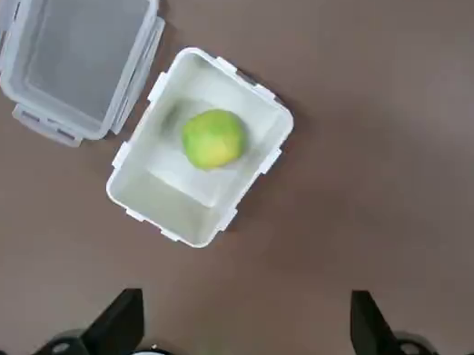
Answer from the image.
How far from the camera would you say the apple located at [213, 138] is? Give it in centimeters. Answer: 45.2 centimeters
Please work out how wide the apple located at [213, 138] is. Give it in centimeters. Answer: 8.4 centimeters
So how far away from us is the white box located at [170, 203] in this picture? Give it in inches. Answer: 20.0 inches
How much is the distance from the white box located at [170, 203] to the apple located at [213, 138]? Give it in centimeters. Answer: 12.6 centimeters
